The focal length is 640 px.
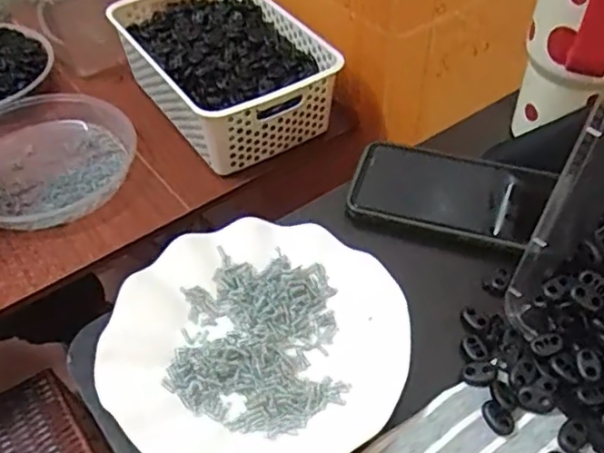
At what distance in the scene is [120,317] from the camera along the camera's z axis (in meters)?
0.402

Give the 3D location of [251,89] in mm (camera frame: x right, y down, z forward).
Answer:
(-64, -173, 814)

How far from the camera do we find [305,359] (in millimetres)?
404

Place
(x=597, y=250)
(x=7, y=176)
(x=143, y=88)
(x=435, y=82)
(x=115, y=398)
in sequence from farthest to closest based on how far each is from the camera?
(x=143, y=88) > (x=7, y=176) > (x=435, y=82) > (x=597, y=250) > (x=115, y=398)

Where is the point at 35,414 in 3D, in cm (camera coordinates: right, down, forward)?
(-35.3, 25.0, 84.9)

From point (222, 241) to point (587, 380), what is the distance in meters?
0.252

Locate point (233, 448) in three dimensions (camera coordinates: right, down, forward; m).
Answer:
(-0.038, 0.126, 0.359)

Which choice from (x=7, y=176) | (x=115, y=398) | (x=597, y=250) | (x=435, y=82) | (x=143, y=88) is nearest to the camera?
(x=115, y=398)

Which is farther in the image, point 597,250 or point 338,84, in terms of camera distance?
point 338,84

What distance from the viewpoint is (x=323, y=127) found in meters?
0.885

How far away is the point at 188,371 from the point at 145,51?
1.954ft

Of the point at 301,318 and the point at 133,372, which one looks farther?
the point at 301,318

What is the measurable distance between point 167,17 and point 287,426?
2.424 ft

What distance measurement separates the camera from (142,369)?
15.17 inches

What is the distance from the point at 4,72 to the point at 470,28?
65.7cm

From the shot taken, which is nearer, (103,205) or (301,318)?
(301,318)

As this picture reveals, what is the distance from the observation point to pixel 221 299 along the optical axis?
0.430 metres

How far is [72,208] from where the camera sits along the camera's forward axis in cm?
77.8

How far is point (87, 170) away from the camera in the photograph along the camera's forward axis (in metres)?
0.851

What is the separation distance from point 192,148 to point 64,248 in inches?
8.34

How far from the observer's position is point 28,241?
78.0 cm

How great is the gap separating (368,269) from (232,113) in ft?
1.258

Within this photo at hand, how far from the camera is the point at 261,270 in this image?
0.444m
